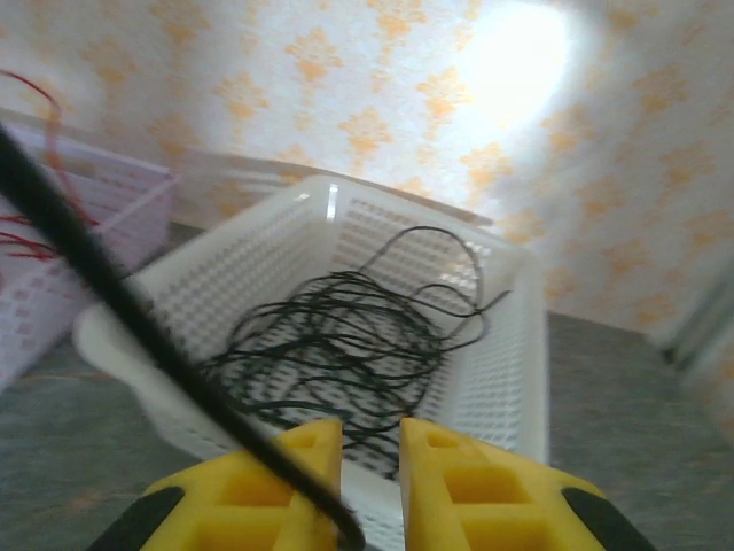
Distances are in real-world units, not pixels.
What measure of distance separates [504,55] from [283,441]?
47.8cm

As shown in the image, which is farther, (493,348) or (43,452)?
(493,348)

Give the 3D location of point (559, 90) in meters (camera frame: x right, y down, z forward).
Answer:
(0.198, -0.191, 0.470)

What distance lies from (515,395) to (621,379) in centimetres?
28.3

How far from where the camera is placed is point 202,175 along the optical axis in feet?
1.764

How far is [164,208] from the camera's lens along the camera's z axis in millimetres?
460

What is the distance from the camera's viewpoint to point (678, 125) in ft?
1.573

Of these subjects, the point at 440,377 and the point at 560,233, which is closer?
the point at 440,377

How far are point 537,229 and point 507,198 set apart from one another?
0.191 feet

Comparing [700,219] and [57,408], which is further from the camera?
[700,219]

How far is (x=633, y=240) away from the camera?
0.551 m

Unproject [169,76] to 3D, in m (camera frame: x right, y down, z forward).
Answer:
(-0.220, -0.212, 0.483)

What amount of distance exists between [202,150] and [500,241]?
1.169 ft

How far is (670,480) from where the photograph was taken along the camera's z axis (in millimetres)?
396

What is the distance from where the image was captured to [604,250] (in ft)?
1.839

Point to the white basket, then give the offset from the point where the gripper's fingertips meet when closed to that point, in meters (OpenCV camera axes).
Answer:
(493,367), offset (0.099, 0.043, 0.271)

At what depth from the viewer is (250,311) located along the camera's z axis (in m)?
0.399

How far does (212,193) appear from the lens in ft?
1.800
